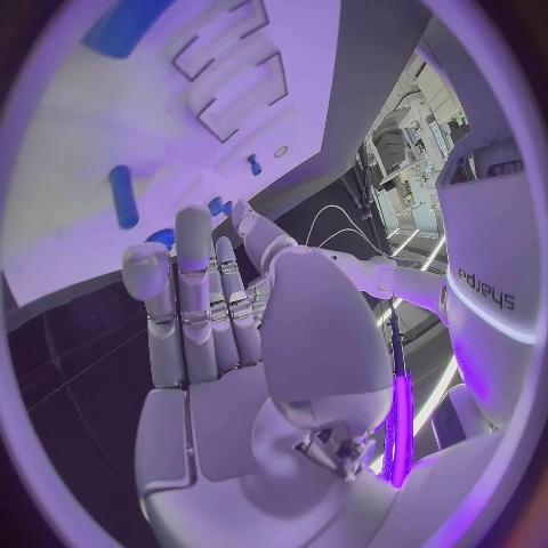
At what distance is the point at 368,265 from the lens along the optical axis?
0.43 meters

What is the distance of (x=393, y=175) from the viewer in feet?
6.98

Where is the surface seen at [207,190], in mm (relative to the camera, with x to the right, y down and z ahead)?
(-87, -94, 196)

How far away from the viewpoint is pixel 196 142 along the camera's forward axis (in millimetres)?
116

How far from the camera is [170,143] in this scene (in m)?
0.10

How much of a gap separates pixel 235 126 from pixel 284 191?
330 mm

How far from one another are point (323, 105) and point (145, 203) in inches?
9.42

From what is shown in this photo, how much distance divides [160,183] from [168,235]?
0.350 feet

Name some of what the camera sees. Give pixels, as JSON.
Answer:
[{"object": "blue cylinder", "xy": [122, 194]}, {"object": "board", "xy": [81, 127]}]

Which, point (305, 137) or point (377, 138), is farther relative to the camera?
point (377, 138)

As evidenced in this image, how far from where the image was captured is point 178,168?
0.427 feet

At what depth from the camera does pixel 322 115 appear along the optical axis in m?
0.17

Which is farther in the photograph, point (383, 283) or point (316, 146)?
point (383, 283)

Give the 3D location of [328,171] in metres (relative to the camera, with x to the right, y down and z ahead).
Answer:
(0.195, -0.268, 0.444)

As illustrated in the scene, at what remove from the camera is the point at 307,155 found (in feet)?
0.89

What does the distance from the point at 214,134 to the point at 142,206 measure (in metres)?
0.11

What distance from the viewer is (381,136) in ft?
3.58

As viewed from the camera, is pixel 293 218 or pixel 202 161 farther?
pixel 293 218
